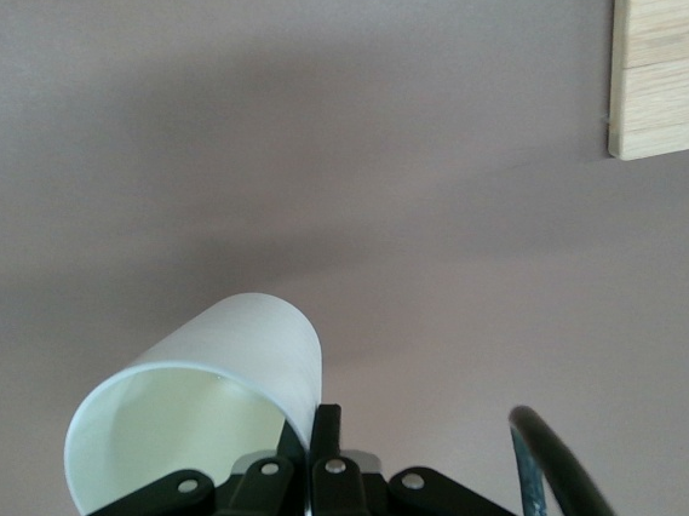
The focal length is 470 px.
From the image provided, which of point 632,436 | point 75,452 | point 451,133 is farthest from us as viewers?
point 632,436

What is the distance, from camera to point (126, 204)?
317 mm

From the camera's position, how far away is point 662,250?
0.33 m

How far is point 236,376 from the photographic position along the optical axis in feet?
0.39

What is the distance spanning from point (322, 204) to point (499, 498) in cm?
34.7

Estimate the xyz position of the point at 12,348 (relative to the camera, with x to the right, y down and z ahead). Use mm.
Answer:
(-268, 73, 374)

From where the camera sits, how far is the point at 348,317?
1.174 feet

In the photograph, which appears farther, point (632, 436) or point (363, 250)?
point (632, 436)

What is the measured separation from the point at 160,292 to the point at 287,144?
150 millimetres

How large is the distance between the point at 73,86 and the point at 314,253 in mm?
183

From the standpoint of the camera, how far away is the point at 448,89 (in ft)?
0.93

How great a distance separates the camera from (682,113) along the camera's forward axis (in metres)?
0.27

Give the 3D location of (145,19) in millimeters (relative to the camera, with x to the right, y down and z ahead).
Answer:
(-114, -136, 266)

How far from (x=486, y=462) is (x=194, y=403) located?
33.6cm

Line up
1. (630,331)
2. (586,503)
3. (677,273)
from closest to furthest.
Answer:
1. (586,503)
2. (677,273)
3. (630,331)

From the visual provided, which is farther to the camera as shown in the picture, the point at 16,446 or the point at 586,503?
the point at 16,446

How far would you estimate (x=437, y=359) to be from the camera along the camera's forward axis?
376 millimetres

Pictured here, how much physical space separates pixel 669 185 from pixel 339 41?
0.23 metres

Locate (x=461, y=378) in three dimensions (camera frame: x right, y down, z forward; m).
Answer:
(0.097, 0.099, 0.385)

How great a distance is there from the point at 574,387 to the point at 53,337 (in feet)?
1.40

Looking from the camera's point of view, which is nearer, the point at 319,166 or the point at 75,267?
the point at 319,166

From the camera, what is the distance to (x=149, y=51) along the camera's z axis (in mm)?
273

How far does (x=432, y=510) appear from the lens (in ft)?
0.32
